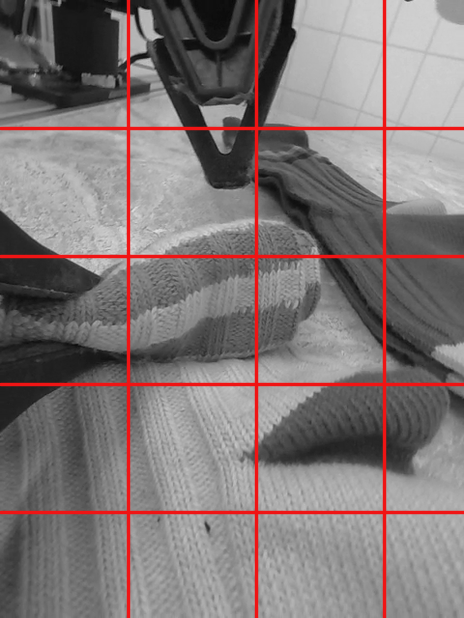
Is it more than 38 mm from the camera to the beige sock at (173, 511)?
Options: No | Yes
Yes
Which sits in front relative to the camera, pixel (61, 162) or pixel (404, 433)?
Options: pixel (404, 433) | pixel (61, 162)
pixel (404, 433)
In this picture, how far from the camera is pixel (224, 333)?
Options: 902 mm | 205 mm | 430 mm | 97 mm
97 mm
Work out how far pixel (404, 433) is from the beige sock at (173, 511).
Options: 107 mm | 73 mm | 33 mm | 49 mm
49 mm
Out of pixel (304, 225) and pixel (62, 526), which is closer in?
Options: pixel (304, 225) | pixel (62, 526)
pixel (62, 526)
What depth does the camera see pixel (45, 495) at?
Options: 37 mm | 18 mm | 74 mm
74 mm
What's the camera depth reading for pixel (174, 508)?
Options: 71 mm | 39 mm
71 mm
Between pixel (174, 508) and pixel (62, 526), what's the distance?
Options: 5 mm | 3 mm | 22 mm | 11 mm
22 mm
